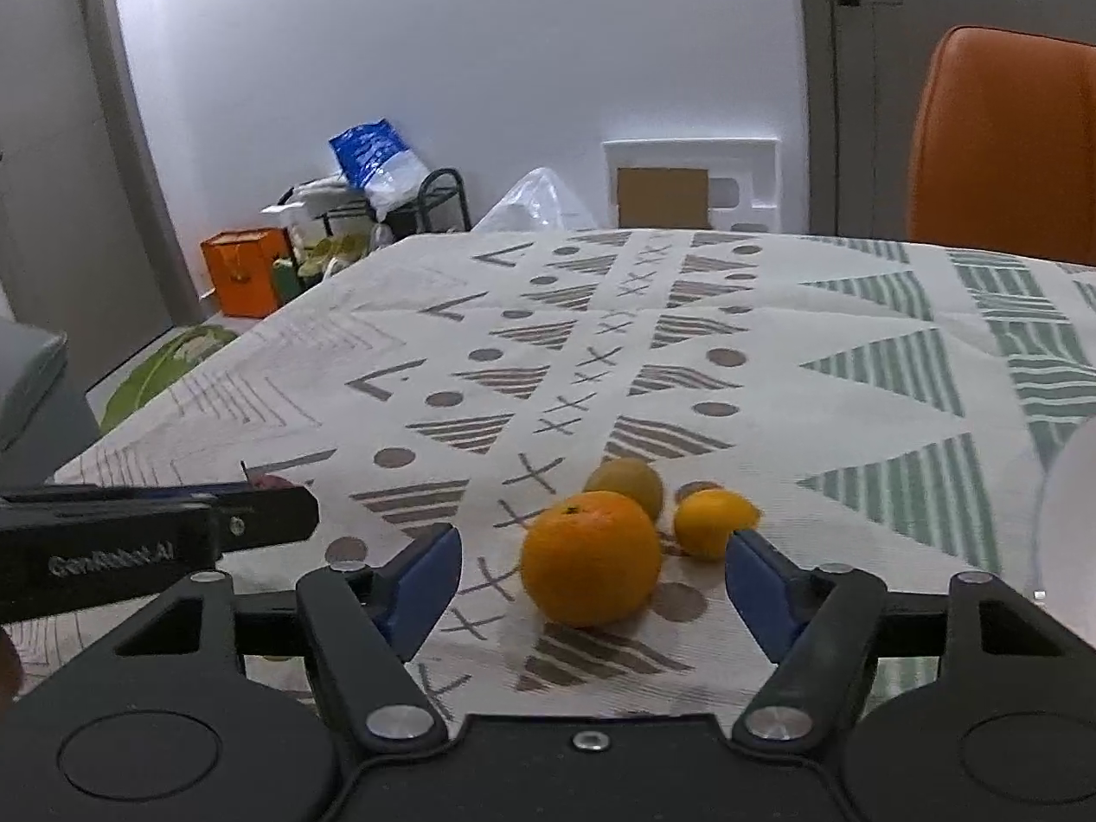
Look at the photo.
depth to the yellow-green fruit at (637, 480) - 9 in
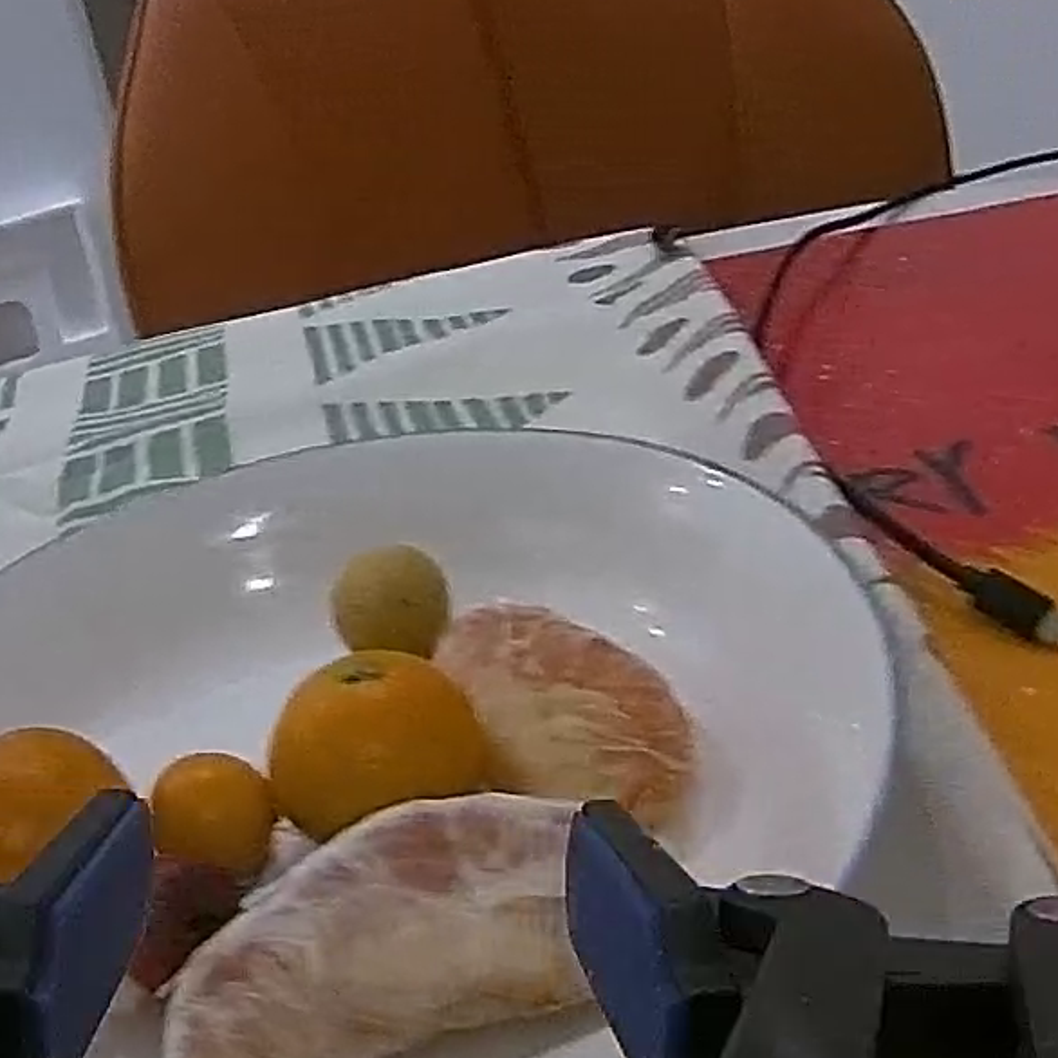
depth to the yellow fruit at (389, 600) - 11 in
